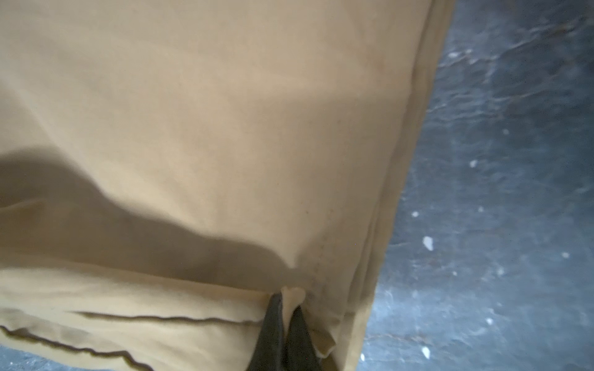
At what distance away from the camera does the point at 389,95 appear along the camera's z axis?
0.091m

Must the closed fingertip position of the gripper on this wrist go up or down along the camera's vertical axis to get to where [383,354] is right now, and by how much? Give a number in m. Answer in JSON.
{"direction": "down", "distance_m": 0.036}

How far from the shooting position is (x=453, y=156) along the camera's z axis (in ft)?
0.303

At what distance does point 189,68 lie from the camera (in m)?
0.091

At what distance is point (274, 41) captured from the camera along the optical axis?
0.087 meters

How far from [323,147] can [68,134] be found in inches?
4.84

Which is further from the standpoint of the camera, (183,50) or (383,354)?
(383,354)

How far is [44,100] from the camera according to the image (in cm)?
10.0

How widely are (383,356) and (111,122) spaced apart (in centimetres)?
17.8

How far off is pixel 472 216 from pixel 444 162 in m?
0.027

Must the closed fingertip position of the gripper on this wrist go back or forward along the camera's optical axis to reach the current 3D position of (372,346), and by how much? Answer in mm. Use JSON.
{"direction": "forward", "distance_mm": 19}

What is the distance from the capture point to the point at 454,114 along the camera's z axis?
90 millimetres

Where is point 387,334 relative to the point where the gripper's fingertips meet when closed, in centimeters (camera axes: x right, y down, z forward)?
(5.5, 2.4, 1.6)

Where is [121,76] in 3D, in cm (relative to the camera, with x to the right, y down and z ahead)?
(-7.5, -4.7, 9.5)

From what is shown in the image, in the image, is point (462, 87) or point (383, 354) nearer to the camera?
point (462, 87)

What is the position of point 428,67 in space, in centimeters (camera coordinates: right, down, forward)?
(6.0, -4.7, 8.8)

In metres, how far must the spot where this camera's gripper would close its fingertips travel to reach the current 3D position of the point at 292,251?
0.023

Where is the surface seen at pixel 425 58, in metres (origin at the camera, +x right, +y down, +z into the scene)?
(0.059, -0.050, 0.088)

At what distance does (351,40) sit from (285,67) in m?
0.030

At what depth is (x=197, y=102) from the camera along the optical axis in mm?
93

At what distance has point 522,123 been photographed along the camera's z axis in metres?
0.086

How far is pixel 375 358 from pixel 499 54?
146 mm

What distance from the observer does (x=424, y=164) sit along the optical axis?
0.095m

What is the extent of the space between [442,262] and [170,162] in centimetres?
13.6
